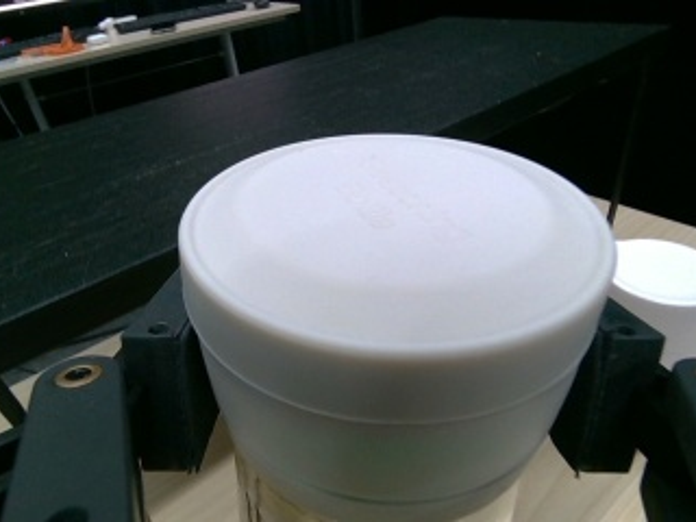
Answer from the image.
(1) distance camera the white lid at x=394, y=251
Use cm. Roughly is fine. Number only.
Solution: 6
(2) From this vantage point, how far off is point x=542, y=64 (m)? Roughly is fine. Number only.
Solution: 0.29
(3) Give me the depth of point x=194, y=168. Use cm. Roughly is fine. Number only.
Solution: 21
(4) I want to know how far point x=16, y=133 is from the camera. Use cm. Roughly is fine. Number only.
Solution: 177
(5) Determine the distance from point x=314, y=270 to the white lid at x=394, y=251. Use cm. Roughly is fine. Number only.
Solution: 1
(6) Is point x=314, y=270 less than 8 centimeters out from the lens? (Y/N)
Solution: Y
